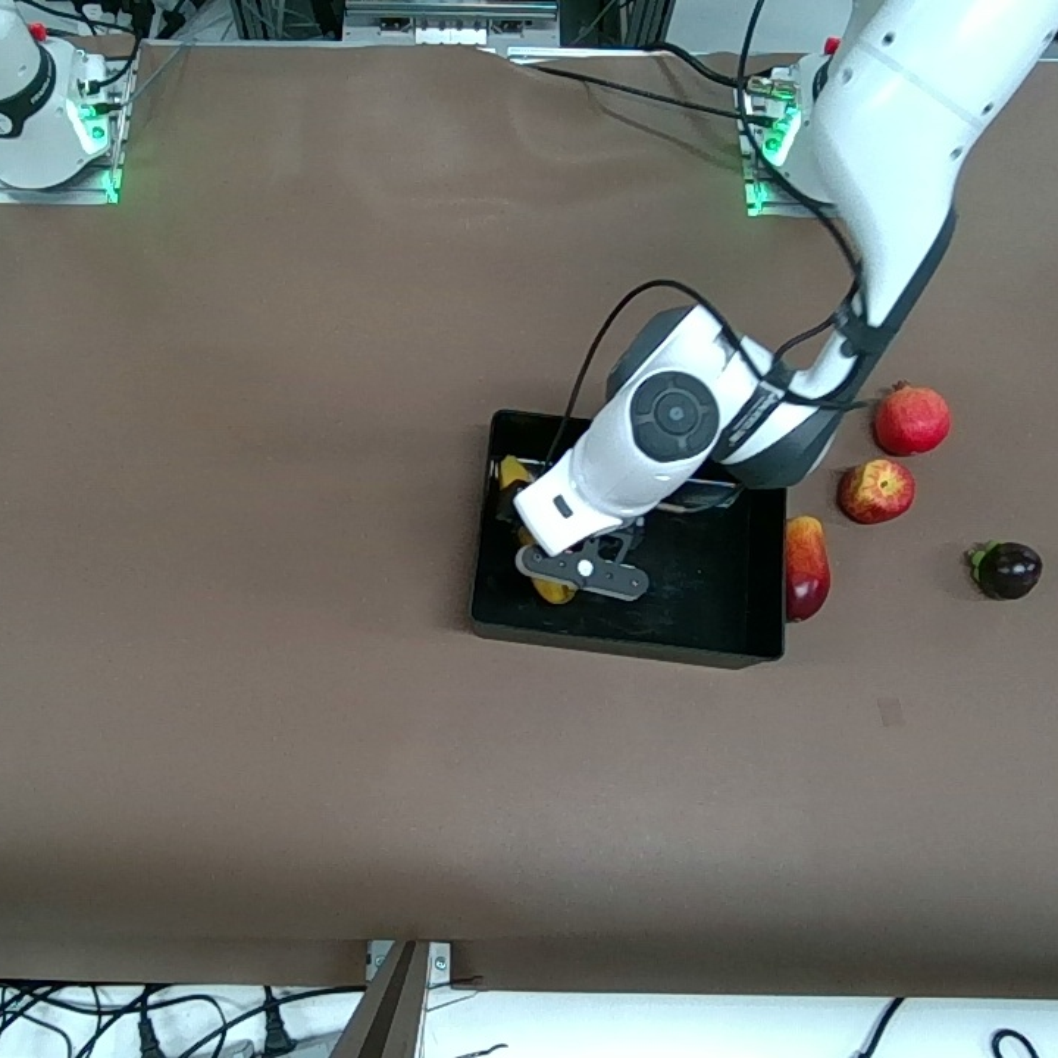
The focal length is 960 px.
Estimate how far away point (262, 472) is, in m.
1.138
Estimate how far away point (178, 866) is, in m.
0.995
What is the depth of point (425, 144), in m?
1.273
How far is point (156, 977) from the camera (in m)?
0.960
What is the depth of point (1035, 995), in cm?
95.6
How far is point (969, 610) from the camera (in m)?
1.083
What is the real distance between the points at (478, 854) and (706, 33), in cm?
199.9
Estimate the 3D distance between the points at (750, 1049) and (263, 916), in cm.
50.2
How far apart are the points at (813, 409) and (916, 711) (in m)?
0.473
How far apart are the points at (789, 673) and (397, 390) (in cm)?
55.9
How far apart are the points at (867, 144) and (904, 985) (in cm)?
80.1
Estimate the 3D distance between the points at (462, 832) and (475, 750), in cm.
8.6
